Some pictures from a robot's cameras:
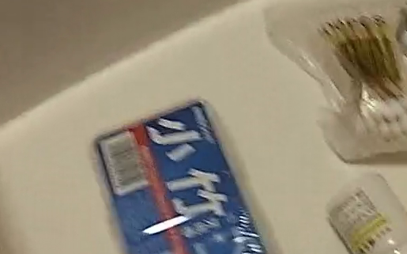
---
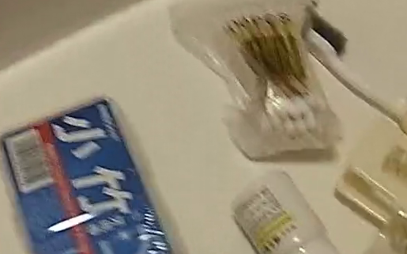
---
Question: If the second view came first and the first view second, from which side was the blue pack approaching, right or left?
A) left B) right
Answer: A

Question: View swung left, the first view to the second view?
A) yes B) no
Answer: B

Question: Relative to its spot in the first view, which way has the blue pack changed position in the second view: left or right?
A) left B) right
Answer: A

